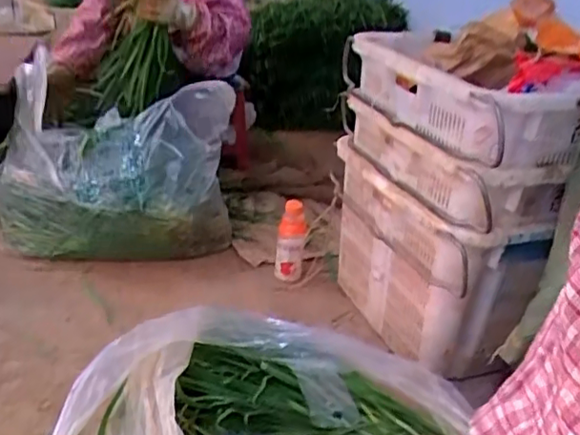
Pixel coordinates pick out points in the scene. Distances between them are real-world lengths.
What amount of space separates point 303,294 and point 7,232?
0.683m

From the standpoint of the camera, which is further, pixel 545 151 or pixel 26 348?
pixel 26 348

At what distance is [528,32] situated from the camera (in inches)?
48.83

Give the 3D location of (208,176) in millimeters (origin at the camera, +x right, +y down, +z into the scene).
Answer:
(-192, -95, 1403)

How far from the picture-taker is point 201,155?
4.610 ft

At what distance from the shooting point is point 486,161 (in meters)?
0.874

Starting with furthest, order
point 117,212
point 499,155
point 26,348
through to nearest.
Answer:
point 117,212 > point 26,348 > point 499,155

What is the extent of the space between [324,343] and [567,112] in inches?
19.84

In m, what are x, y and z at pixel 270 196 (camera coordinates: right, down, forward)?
(-0.056, -0.059, 1.702)

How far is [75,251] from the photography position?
1.323 metres

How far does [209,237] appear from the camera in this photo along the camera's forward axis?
56.32 inches

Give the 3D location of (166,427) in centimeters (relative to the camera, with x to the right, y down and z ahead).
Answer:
(-14.0, 23.9, 67.8)

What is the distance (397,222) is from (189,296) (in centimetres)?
55.1

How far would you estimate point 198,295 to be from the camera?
1348 mm

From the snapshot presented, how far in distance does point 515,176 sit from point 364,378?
37.5cm

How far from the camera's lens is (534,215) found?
3.131 ft

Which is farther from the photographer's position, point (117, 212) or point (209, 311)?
point (117, 212)

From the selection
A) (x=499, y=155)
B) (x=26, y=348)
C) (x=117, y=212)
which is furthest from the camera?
(x=117, y=212)

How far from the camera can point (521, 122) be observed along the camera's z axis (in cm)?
86.6

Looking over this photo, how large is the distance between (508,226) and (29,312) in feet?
3.094

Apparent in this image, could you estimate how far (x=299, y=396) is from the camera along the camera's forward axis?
84.3cm

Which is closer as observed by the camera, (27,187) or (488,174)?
(488,174)

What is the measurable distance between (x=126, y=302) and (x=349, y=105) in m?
0.628
